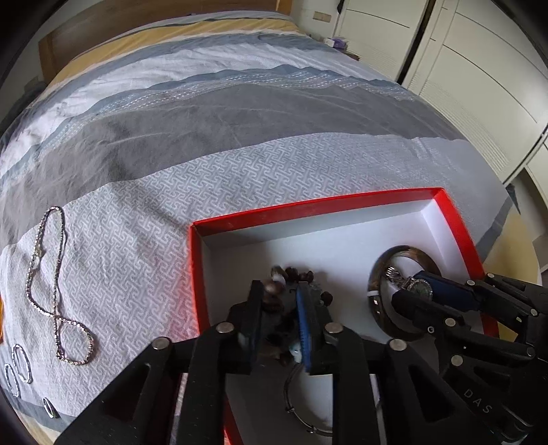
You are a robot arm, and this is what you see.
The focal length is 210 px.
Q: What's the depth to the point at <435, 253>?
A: Roughly 15.7cm.
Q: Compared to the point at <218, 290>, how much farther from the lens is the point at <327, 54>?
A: The point at <327, 54> is farther by 40.8cm.
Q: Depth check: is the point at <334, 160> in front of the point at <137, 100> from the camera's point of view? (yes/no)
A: Yes.
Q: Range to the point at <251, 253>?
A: About 13.3cm from the camera.
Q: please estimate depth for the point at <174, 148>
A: Around 17.1cm.
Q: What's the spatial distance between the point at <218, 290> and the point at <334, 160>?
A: 15.0cm
